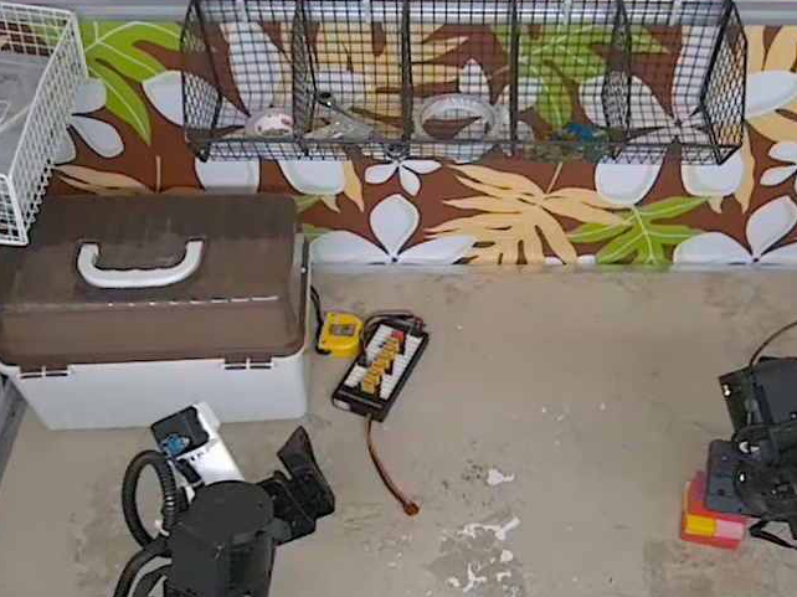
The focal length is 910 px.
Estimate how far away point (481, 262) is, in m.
1.269
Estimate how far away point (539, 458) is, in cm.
104.9
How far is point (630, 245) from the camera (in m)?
1.248
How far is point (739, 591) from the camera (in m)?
0.947
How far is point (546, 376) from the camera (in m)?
1.119
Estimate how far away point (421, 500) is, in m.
1.013
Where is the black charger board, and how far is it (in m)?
(395, 341), 1.127 m
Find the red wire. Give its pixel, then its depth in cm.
(410, 505), 100.0 cm
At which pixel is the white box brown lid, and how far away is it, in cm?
(220, 298), 89.0 cm
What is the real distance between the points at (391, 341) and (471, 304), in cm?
13.5
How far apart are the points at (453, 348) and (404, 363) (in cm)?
7.4
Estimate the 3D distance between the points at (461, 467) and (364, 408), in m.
0.136
